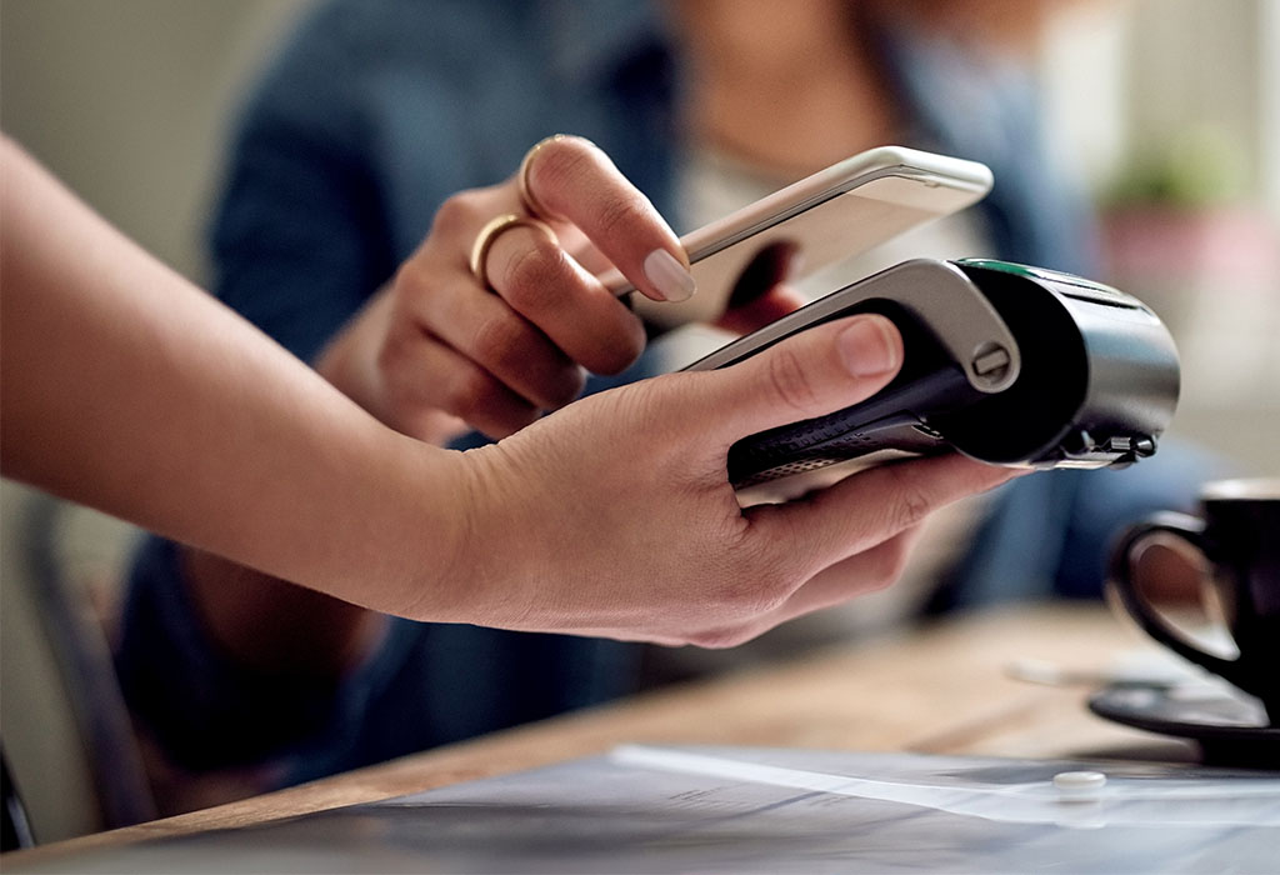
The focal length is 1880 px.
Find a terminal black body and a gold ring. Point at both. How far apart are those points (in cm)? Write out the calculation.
Terminal black body: at (979, 375), depth ≈ 43.2 cm
Gold ring: at (495, 233), depth ≈ 54.0 cm
Gap across the image ≈ 12.8 cm
Depth gap = 54.0 - 43.2 = 10.8 cm
Total distance = √(gap across the image² + depth gap²) = √(12.8² + 10.8²) = 16.7 cm
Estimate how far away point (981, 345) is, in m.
0.430
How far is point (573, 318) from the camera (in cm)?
52.0
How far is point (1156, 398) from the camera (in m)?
0.455
